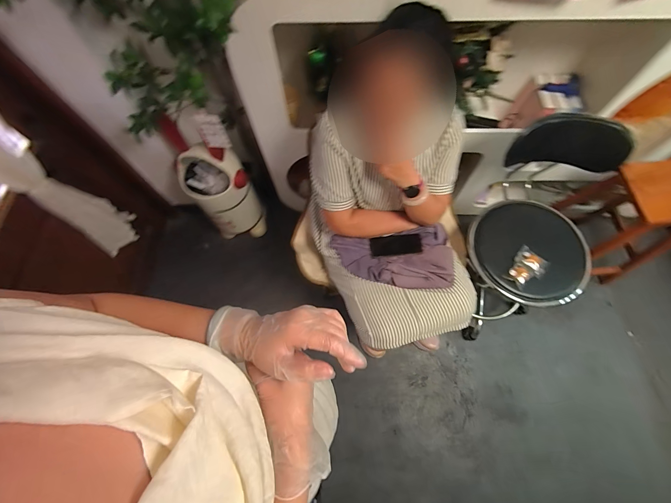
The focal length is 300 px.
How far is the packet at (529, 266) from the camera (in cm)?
91.7
